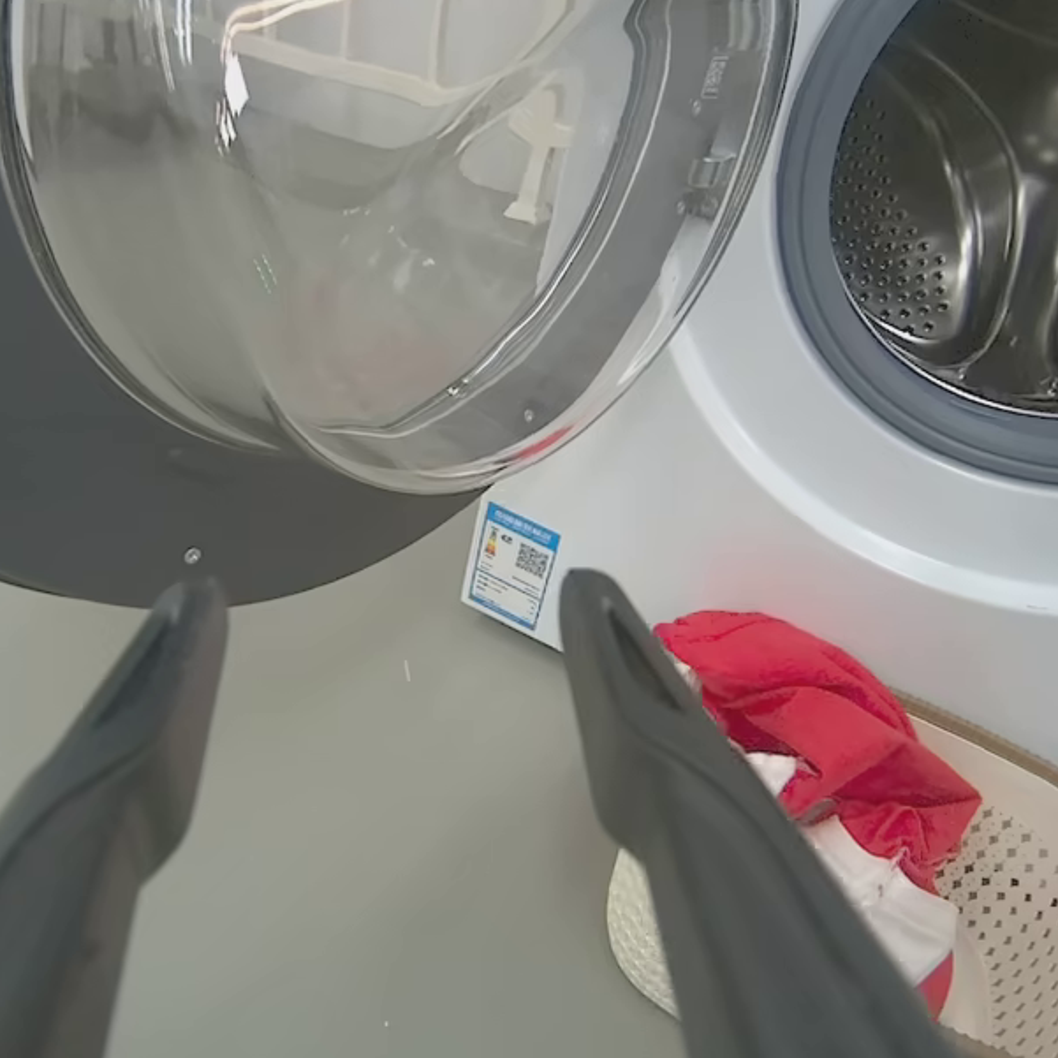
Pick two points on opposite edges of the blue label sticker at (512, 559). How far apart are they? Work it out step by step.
Physical size ≈ 9.2 cm
Opposite edges: (497, 616), (525, 517)
Size in the image = √((525 − 497)² + (616 − 517)²) = 103 px
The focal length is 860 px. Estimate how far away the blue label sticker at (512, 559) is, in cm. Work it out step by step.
Depth = focal length × physical size ÷ size in the image = 860 × 9.2 ÷ 103 = 76.8 cm
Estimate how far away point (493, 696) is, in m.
0.687
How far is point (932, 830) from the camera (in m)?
0.526
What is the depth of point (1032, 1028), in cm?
52.9
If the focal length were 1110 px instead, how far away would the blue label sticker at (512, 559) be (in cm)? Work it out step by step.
Depth = focal length × physical size ÷ size in the image = 1110 × 9.2 ÷ 103 = 99.1 cm
